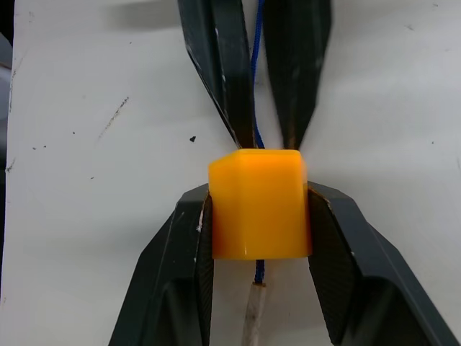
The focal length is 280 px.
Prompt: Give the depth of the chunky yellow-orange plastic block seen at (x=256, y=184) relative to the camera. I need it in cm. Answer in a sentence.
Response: The chunky yellow-orange plastic block seen at (x=256, y=184) has a depth from the camera of 7.7 cm.

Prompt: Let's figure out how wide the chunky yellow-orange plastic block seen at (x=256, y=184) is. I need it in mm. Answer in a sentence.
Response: In reality, the chunky yellow-orange plastic block seen at (x=256, y=184) is 27 mm wide.

